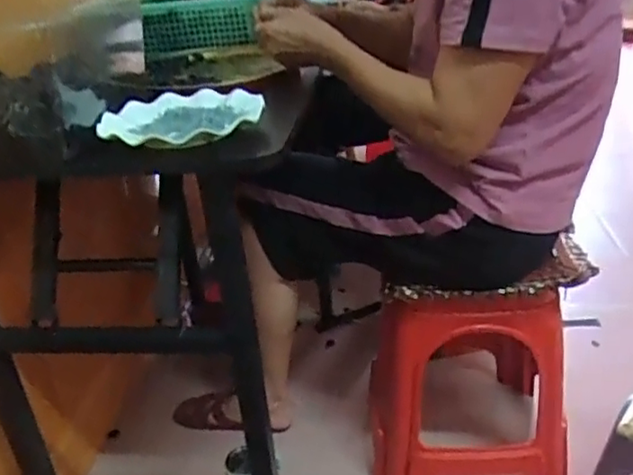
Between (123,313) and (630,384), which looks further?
(630,384)

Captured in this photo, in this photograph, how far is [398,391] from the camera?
109.9cm

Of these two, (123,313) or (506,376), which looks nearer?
(123,313)

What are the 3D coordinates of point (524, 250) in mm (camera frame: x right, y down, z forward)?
(310, 19, 929)

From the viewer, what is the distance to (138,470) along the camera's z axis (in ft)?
3.935

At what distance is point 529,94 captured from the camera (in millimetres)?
761

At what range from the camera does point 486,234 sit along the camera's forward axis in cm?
88.7

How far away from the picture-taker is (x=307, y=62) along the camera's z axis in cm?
90.7

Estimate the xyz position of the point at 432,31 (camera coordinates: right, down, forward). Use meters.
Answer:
(0.144, -0.257, 0.778)

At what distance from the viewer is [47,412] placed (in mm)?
1157

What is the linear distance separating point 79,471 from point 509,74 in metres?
1.058

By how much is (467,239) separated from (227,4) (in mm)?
610

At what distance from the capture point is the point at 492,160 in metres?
0.825

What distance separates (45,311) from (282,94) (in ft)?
1.707

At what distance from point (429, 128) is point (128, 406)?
36.82 inches

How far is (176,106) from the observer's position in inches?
30.14

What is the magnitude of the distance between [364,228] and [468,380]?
0.713m

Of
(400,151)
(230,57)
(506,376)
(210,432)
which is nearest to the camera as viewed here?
(400,151)

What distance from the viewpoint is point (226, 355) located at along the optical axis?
2.681ft

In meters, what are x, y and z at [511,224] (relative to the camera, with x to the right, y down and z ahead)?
(0.270, -0.018, 0.863)

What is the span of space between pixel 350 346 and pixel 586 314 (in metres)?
0.637

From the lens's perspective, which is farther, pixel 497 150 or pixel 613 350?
pixel 613 350

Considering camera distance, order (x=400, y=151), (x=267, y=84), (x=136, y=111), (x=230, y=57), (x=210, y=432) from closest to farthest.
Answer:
(x=136, y=111)
(x=400, y=151)
(x=267, y=84)
(x=230, y=57)
(x=210, y=432)
